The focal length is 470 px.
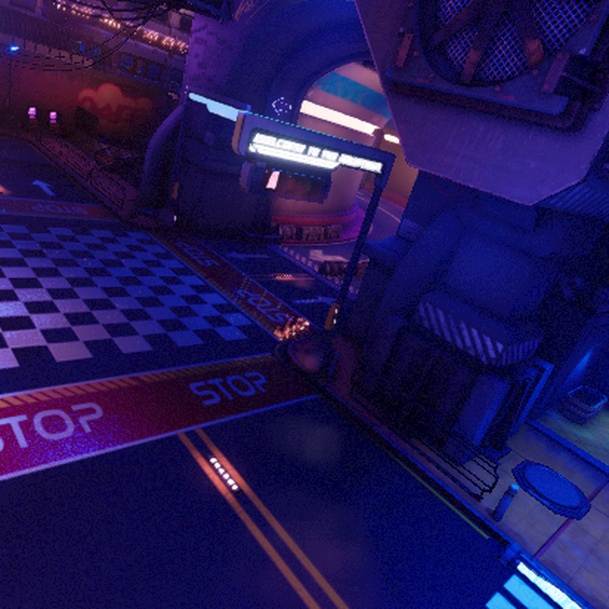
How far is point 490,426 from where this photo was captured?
1389cm

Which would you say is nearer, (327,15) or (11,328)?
(11,328)

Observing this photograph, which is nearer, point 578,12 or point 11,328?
point 578,12

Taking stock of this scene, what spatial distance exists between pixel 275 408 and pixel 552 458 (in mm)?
9071

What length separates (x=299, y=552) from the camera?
30.5 ft

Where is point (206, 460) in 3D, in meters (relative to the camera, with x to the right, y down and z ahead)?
(-2.28, 3.64, 10.90)

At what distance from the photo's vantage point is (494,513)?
1153 cm

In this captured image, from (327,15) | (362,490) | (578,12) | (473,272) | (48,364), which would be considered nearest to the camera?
(578,12)

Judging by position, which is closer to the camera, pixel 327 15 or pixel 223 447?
pixel 223 447

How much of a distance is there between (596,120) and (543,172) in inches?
46.0

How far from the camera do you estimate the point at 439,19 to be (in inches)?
401

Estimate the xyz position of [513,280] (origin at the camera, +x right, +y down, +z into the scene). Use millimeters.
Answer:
(5600, -638, 12685)

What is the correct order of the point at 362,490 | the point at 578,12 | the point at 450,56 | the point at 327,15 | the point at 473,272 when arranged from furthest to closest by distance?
the point at 327,15
the point at 473,272
the point at 362,490
the point at 450,56
the point at 578,12

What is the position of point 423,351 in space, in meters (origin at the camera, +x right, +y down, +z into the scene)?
(3.48, 1.38, 13.80)

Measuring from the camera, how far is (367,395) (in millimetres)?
15357

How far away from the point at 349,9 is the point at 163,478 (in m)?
19.6

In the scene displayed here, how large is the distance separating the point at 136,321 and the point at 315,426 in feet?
23.4

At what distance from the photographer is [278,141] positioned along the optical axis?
35.5 ft

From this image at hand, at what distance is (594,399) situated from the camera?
18237 millimetres

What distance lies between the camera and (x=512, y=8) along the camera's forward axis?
888 cm

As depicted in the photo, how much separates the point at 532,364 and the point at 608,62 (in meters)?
9.08

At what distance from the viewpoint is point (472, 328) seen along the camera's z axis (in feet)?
43.7

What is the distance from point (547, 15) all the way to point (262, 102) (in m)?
20.3
